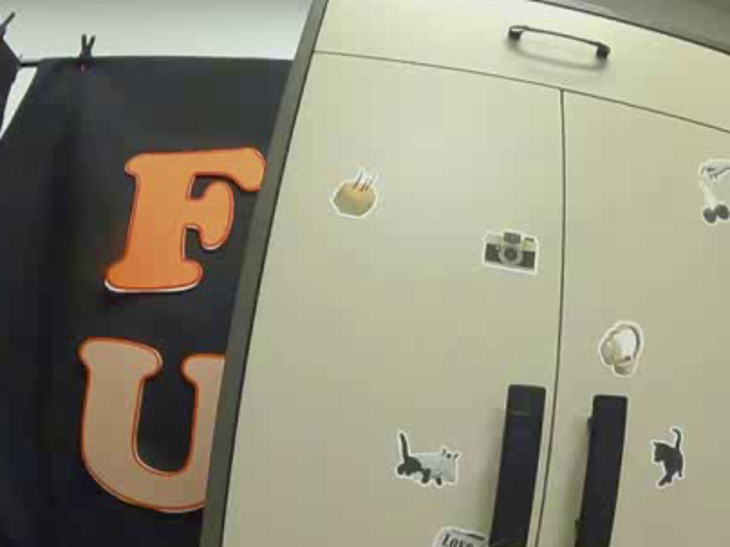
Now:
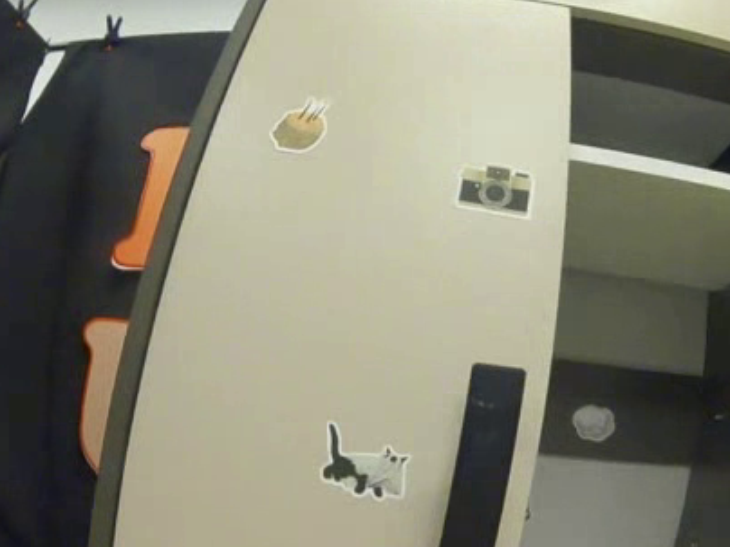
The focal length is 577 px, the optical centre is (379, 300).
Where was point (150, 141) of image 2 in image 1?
[135, 166]
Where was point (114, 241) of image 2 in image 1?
[105, 263]
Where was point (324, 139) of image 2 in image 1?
[376, 207]
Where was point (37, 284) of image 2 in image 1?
[21, 303]
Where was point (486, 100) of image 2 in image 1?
[501, 173]
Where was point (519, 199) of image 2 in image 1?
[528, 258]
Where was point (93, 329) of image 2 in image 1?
[89, 349]
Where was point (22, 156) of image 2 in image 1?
[1, 176]
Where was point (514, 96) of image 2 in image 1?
[521, 170]
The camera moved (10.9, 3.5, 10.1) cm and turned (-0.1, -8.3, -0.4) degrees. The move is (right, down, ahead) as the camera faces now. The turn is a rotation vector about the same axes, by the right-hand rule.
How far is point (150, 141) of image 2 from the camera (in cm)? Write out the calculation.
Match in image 1: (135, 166)
Lens distortion: too large to triangulate
Depth ~ 99.2 cm
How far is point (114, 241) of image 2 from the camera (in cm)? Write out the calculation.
Match in image 1: (105, 263)
Lens distortion: too large to triangulate
Depth ~ 92.9 cm
